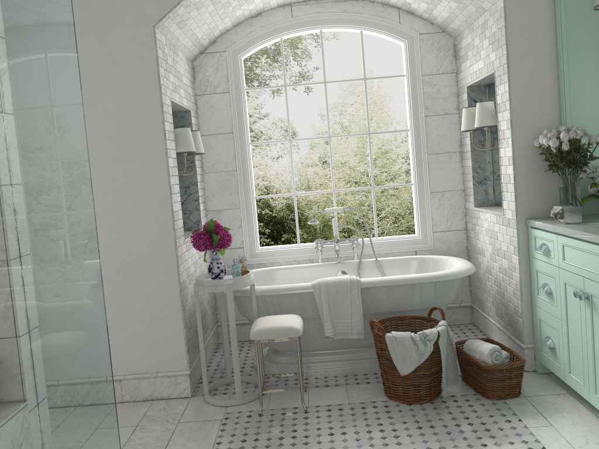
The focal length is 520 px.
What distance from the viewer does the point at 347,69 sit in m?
9.93

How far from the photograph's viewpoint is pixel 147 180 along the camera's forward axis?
380 centimetres

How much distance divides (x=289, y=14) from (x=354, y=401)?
11.3ft

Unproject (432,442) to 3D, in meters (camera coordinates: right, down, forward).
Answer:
(0.77, 1.39, 2.99)

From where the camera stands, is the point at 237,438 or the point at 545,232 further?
the point at 545,232

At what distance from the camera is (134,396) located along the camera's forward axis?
12.8 ft

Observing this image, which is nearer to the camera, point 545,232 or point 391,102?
point 545,232

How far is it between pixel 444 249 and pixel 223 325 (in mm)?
2271

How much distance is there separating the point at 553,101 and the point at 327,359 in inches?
102

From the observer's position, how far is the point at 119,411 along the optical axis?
12.3 ft

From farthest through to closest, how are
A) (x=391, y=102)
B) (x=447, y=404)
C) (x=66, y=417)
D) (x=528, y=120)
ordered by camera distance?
(x=391, y=102), (x=528, y=120), (x=447, y=404), (x=66, y=417)

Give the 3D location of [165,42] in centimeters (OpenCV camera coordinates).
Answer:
(-103, -124, 400)

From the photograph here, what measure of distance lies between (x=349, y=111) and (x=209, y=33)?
18.5 feet

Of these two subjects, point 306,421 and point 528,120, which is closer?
point 306,421

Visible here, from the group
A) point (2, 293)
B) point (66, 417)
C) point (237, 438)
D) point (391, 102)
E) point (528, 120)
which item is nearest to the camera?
point (2, 293)

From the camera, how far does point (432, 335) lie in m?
3.38

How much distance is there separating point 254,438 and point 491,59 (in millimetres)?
3206

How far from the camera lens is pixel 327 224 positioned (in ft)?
33.2

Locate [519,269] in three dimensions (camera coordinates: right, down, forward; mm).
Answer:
(1614, 488, 3799)

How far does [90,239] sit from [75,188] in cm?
27

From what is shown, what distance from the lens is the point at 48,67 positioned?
2.25 m

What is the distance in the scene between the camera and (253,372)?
14.1 feet

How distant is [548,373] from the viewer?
378 cm
